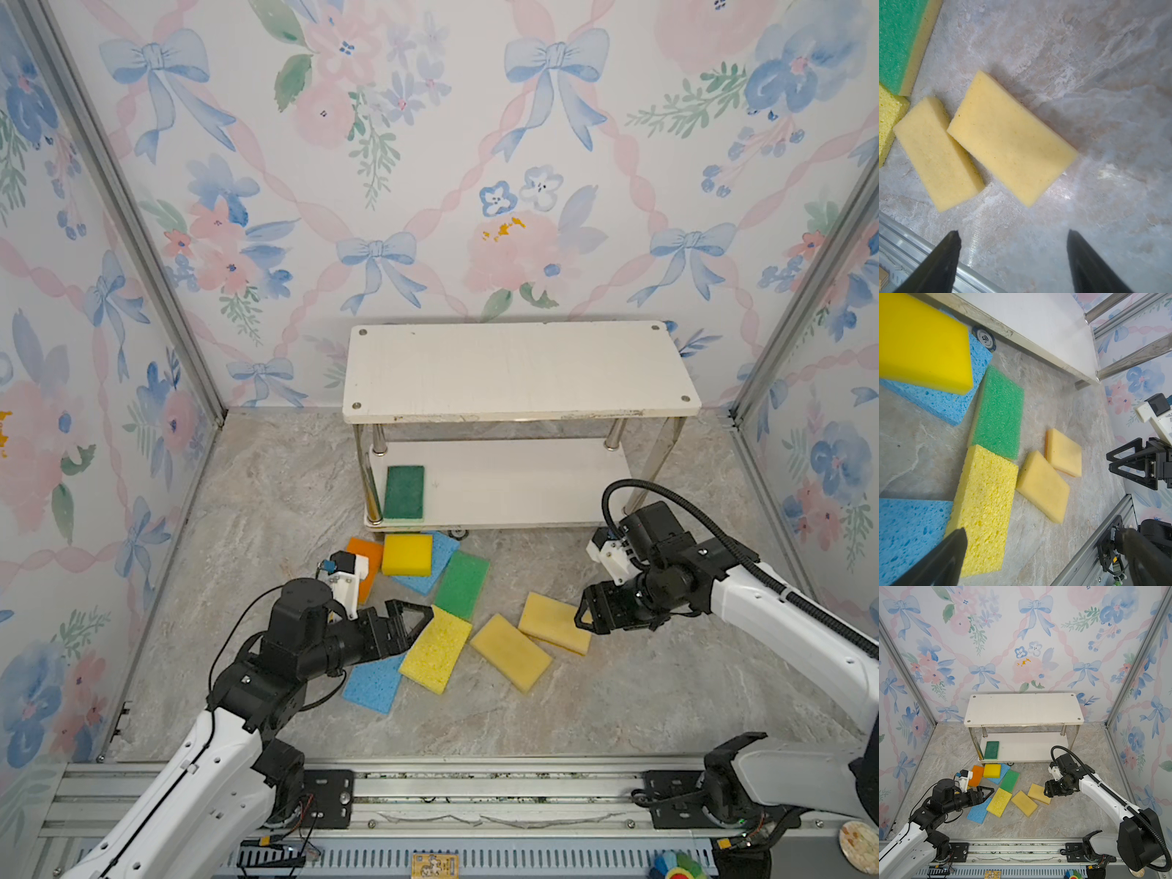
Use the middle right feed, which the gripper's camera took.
Q1. What is the forward (approach-axis) distance from the jaw tips to the round chip at (984, 339)? A rough figure will do. Write numbers in words.
A1. Twenty-four centimetres

Q2. How far to the left or right of where the gripper is pointing is the round chip at (984, 339)? A rough figure will do. Write numbers in words.
A2. Nine centimetres to the left

